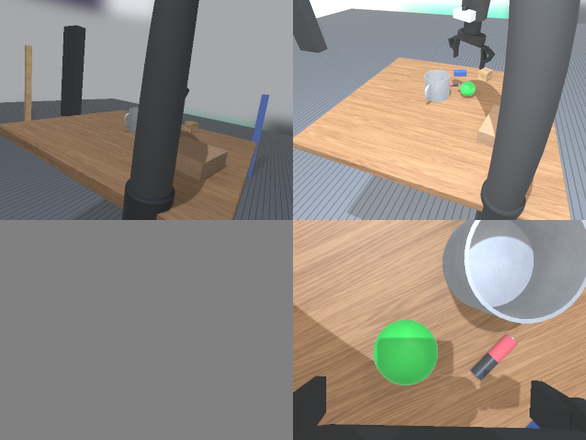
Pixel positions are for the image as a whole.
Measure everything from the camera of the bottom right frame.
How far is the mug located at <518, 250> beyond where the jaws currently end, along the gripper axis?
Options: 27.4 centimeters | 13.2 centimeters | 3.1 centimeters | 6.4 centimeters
13.2 centimeters
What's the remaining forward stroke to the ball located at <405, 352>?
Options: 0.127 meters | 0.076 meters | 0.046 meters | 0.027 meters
0.076 meters
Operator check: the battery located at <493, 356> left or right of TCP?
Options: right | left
right
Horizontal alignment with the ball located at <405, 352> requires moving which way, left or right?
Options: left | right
left
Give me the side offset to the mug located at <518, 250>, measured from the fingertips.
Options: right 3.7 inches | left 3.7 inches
right 3.7 inches
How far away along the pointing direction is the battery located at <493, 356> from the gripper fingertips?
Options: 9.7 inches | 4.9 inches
4.9 inches
